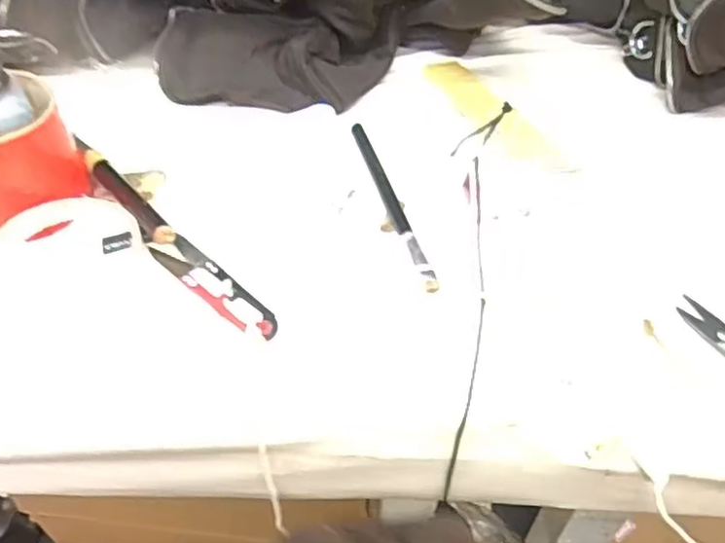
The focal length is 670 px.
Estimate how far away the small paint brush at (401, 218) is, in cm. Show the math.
Opposite edges: (352, 126), (433, 292)
Physical size across the view ~ 11.5 cm
Apparent size = sqrt((433 - 352)**2 + (292 - 126)**2) = 185 px
Distance = focal length * physical size / apparent size = 670 * 11.5 / 185 = 41.6 cm
